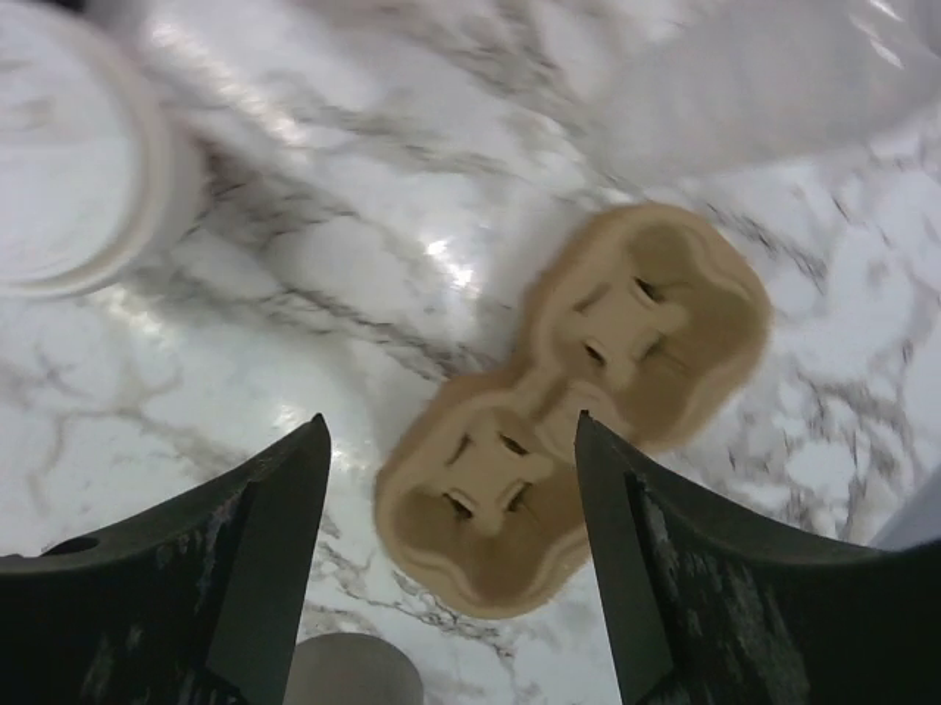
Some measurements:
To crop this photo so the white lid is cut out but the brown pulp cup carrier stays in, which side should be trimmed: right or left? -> Left
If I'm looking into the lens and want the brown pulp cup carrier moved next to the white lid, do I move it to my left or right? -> Right
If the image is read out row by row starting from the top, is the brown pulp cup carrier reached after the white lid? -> Yes
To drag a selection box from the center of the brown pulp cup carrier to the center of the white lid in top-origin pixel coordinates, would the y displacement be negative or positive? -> Negative
